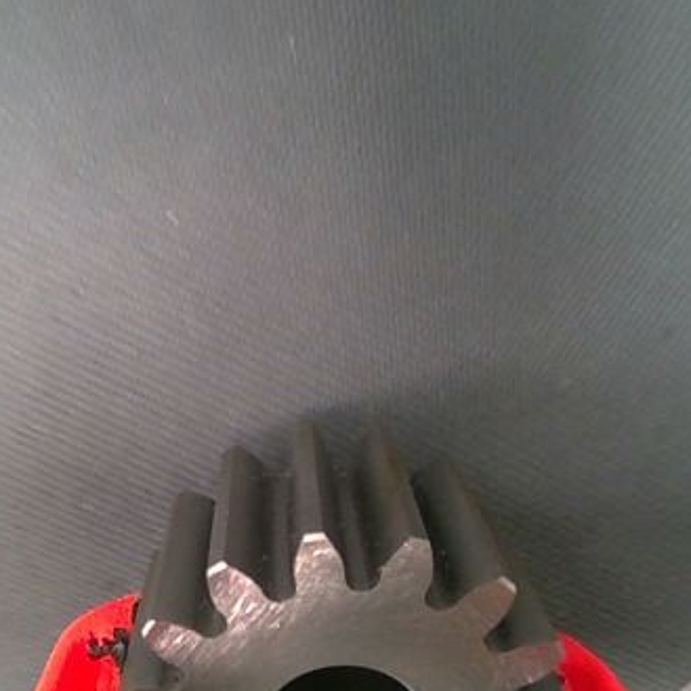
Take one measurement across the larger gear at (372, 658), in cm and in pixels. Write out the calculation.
True size ≈ 3.6 cm
Opposite edges: (136, 637), (548, 675)
Apparent size = sqrt((548 - 136)^2 + (675 - 637)^2) = 414 px
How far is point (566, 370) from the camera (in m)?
0.09
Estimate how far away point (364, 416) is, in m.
0.10
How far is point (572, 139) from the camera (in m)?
0.08
